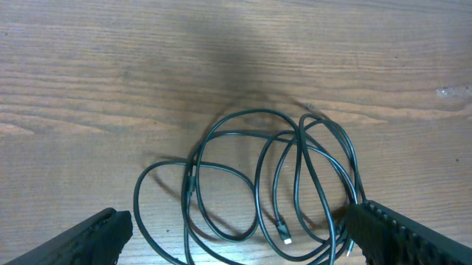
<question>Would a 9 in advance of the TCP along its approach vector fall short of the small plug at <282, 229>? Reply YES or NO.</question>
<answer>NO</answer>
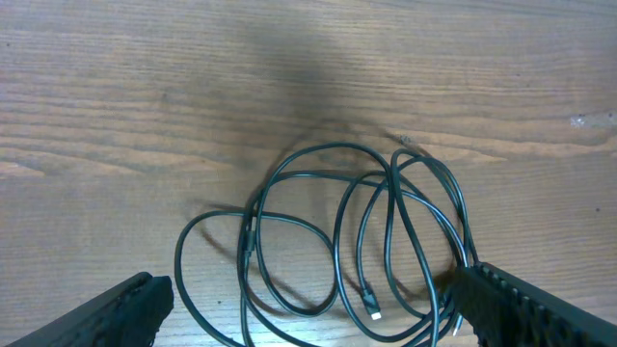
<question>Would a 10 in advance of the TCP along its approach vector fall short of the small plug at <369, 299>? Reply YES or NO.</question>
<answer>NO</answer>
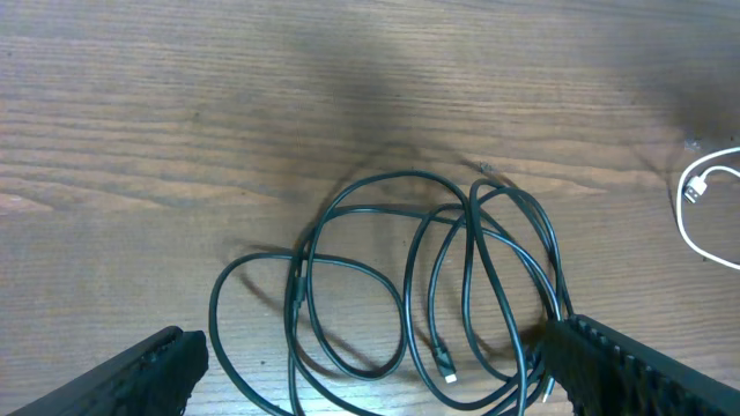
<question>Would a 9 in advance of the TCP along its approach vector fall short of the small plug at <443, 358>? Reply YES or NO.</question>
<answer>NO</answer>
